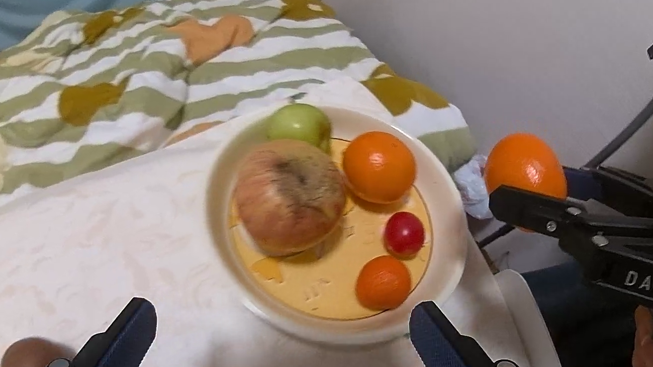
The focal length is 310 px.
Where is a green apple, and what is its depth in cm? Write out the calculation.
Position in the image: (299, 123)
Edge pixels: (269, 117), (330, 132)
Size in the image = √((330 − 269)² + (132 − 117)²) = 63 px
Physical size ≈ 4.8 cm
Distance from the camera = focal length × physical size ÷ size in the image = 310 × 4.8 ÷ 63 = 23.6 cm
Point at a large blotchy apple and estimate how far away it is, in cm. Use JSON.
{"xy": [289, 198], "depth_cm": 16.8}
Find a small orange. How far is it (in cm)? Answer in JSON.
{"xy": [383, 283], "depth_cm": 17.7}
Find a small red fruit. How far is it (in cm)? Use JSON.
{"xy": [405, 234], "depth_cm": 20.6}
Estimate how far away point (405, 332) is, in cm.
16.6
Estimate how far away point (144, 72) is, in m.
0.534
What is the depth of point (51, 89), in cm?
51.1
